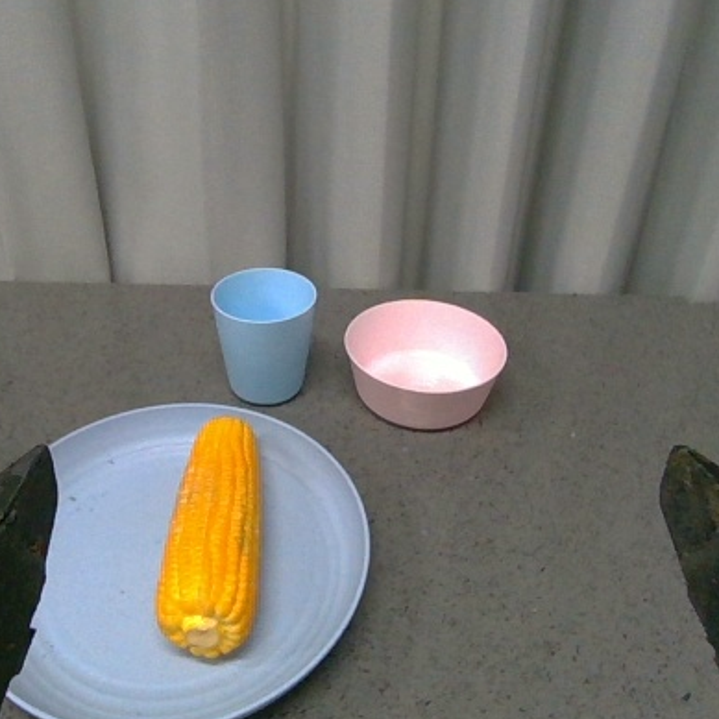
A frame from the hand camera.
For the corn to come early in a sideways sweep across the picture, which side should the sweep start on, left or right?
Answer:
Left.
To centre the corn in the shot, which way should the camera pan, left or right?
Answer:
Left.
